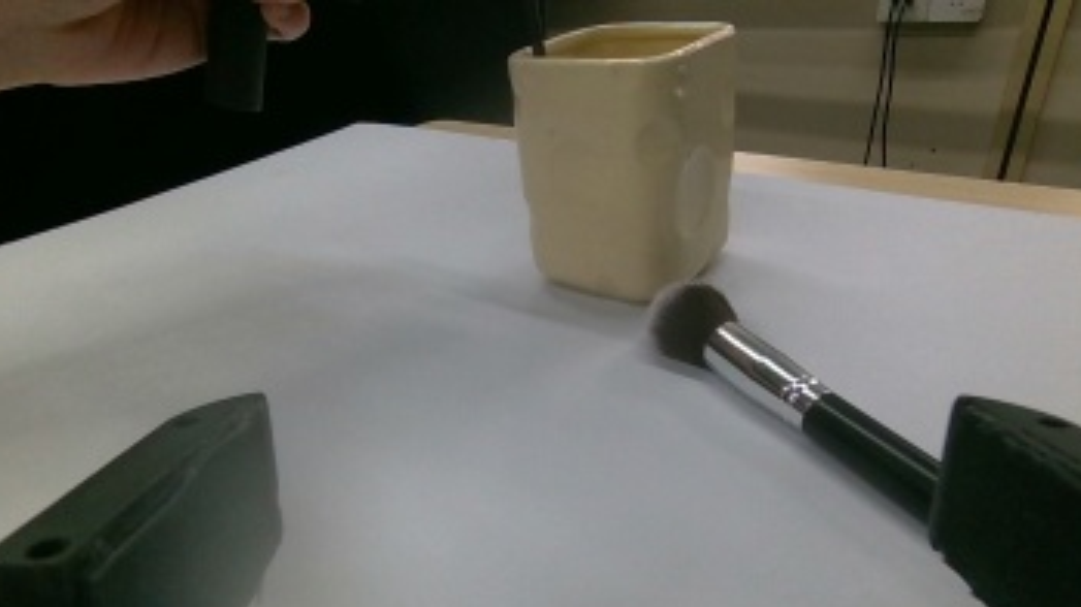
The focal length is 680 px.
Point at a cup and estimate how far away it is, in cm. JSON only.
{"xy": [627, 88], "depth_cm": 25.8}
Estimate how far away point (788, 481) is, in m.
0.215
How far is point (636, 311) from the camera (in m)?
0.314
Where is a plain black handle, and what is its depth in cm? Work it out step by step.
Pixel: (853, 438)
Opposite edges: (862, 473), (894, 431)
Apparent span = sqrt((894 - 862)**2 + (473 - 431)**2) = 53 px
True span ~ 1.6 cm
Distance = focal length * true span / apparent span = 680 * 1.6 / 53 = 20.5 cm
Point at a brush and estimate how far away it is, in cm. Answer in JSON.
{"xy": [704, 339], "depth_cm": 25.9}
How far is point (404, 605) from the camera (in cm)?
19.2
